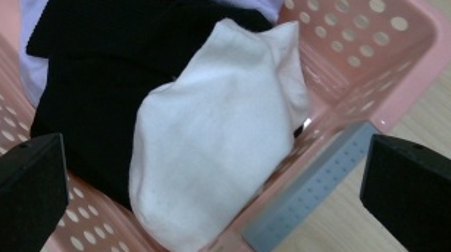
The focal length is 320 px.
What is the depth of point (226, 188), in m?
0.17
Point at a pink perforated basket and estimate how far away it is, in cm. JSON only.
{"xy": [378, 40], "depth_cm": 18.5}
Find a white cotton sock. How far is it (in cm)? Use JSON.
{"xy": [219, 117], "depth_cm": 17.6}
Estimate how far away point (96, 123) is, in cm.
20.4
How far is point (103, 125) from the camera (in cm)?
20.5
